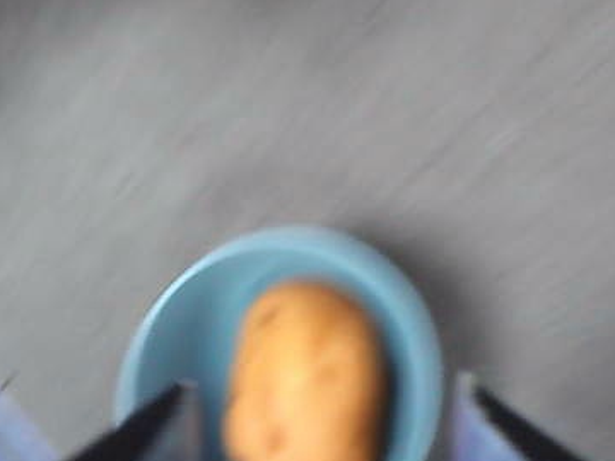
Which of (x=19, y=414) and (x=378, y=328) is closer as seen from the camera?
(x=378, y=328)

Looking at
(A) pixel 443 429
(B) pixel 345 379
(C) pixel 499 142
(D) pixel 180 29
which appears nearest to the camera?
(B) pixel 345 379

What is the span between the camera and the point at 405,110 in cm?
36.2

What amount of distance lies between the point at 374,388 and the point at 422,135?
12.7 centimetres

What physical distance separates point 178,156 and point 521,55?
0.17 meters

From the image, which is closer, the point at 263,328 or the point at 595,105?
the point at 263,328

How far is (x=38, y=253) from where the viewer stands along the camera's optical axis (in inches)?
14.94

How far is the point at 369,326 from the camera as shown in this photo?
29.8cm

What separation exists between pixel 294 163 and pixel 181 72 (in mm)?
75

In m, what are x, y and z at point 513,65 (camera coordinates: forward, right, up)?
(0.357, 0.096, 0.077)

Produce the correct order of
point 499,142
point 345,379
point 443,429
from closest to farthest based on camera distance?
point 345,379 < point 443,429 < point 499,142

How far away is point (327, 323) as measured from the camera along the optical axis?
0.29 m

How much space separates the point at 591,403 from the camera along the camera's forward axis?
12.60 inches

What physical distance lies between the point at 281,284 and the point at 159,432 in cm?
20.6

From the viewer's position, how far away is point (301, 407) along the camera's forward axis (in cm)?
28.6

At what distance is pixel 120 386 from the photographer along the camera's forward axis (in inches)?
14.06

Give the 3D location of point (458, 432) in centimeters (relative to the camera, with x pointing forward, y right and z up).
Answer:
(12.6, 2.5, -3.4)

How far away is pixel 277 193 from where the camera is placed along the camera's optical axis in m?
0.36

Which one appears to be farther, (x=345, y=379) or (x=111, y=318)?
(x=111, y=318)

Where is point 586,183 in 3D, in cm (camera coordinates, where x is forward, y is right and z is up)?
(34.0, 12.4, 2.1)

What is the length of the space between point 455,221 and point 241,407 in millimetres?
128

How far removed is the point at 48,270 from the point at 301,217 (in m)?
0.12

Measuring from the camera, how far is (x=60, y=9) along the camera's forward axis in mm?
407
